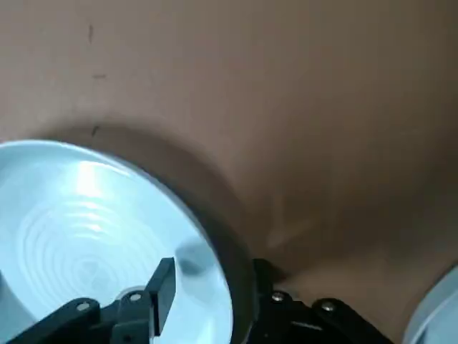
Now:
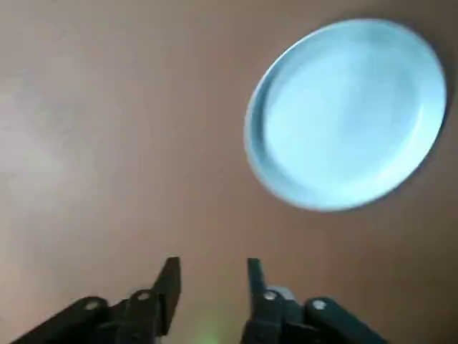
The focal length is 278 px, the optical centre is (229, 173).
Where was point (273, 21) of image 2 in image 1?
out of view
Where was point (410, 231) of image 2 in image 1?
out of view
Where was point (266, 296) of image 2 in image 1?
on the gripper
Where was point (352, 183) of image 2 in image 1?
out of view
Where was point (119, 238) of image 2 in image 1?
out of view
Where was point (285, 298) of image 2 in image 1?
on the gripper
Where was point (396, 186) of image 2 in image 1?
out of view
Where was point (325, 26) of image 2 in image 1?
out of view
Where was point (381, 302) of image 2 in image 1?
out of view
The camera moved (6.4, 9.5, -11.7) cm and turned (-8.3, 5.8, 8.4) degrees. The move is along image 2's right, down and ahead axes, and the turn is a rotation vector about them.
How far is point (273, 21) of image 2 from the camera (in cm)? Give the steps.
Match in image 1: out of view, so can't triangulate
Estimated depth ≈ 24.3 cm
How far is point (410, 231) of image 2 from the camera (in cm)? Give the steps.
Match in image 1: out of view, so can't triangulate
Estimated depth ≈ 34.7 cm
